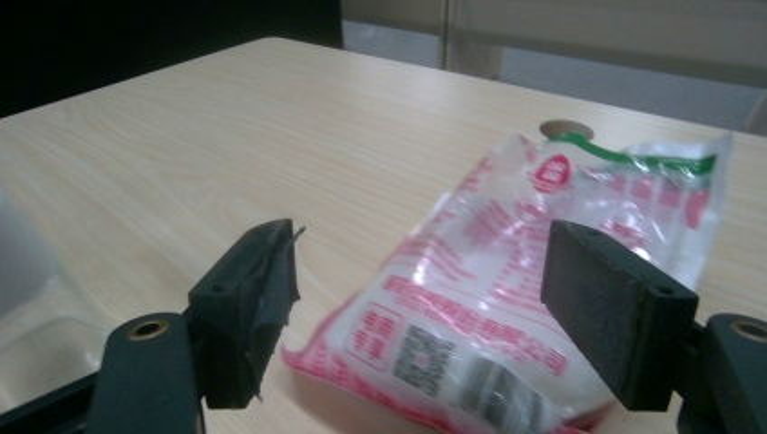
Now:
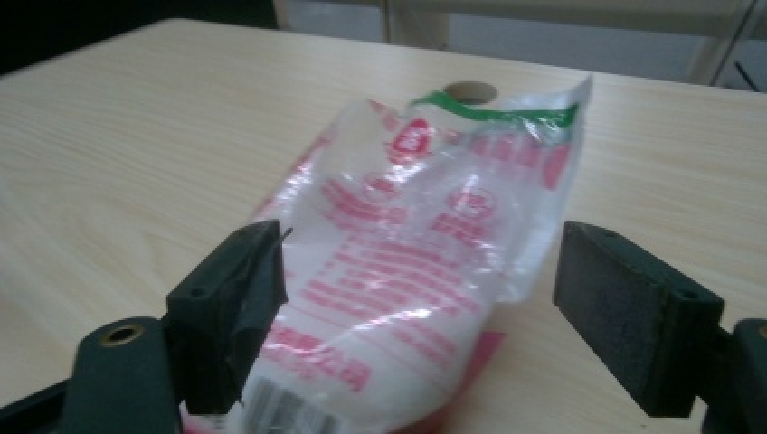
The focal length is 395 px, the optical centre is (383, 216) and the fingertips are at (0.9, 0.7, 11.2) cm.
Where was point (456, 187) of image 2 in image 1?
[603, 214]
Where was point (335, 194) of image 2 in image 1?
[497, 214]
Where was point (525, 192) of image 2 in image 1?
[670, 228]
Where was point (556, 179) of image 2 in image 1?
[698, 220]
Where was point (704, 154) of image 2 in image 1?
out of view
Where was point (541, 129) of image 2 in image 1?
[677, 174]
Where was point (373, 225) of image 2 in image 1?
[534, 242]
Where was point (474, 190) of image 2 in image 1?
[621, 222]
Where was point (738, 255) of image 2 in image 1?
out of view
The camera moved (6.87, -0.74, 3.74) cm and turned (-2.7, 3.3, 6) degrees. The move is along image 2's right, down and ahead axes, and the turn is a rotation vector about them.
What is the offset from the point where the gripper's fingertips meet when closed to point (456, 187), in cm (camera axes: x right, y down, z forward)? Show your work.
Same point in image 1: (603, 214)
Lens distortion: small
With the camera's turn undone = (603, 214) rotated by (2.7, -3.3, -6) degrees = (572, 175)
Disparity in x = 572 − 456 = 116 px
Pixels from centre = 572 − 383 = 189 px
Depth = (focal length × move right − pixels from centre × move ahead) / disparity = (395 × 6.87 − 189 × 3.74) / 116 = (2713.65 − 706.86) / 116 = 2006.79 / 116 = 17.3 cm
Right of the camera = (x − centre x) × depth / focal length = (456 − 383) × 17.3 / 395 = 3.2 cm
Down from the camera = (y − centre y) × depth / focal length = (187 − 216) × 17.3 / 395 = -1.3 cm
From the fingertips = (right, down, depth) − fingertips = (3.2, -1.3, 17.3) − (0.9, 0.7, 11.2) = (2.3, -2.0, 6.1) cm
Between the fingers? no
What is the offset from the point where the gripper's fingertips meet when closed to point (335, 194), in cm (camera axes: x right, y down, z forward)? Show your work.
Same point in image 1: (497, 214)
Lens distortion: small
With the camera's turn undone = (497, 214) rotated by (2.7, -3.3, -6) degrees = (471, 185)
Disparity in x = 471 − 335 = 136 px
Pixels from centre = 471 − 383 = 88 px
Depth = (focal length × move right − pixels from centre × move ahead) / disparity = (395 × 6.87 − 88 × 3.74) / 136 = (2713.65 − 329.12) / 136 = 2384.53 / 136 = 17.5 cm
Right of the camera = (x − centre x) × depth / focal length = (335 − 383) × 17.5 / 395 = -2.1 cm
Down from the camera = (y − centre y) × depth / focal length = (194 − 216) × 17.5 / 395 = -1.0 cm
From the fingertips = (right, down, depth) − fingertips = (-2.1, -1.0, 17.5) − (0.9, 0.7, 11.2) = (-3.0, -1.7, 6.3) cm
Between the fingers? no
